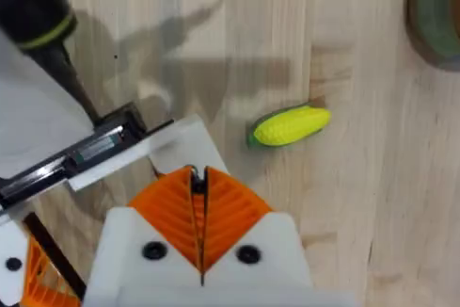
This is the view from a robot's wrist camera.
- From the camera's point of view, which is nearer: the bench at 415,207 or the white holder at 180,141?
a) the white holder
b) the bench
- a) the white holder
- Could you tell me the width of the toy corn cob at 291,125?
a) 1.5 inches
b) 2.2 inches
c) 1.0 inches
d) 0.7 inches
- a) 1.5 inches
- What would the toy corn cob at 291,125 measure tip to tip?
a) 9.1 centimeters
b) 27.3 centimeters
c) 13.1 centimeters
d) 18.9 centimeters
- a) 9.1 centimeters
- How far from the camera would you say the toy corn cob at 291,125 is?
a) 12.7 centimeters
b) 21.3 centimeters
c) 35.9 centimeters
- c) 35.9 centimeters
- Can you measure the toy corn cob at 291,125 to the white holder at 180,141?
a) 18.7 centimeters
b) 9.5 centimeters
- a) 18.7 centimeters
